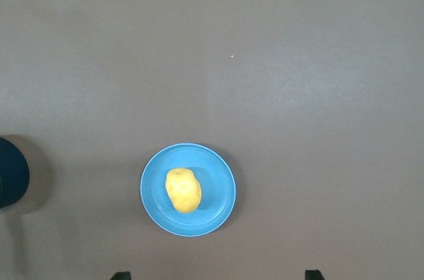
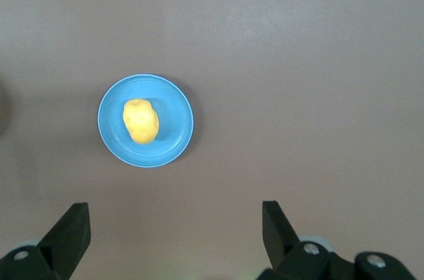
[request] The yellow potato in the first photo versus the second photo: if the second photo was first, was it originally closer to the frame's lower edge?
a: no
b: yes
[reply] a
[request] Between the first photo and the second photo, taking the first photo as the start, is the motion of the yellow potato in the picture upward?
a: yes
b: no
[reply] a
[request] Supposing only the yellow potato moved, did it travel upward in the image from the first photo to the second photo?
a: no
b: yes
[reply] b
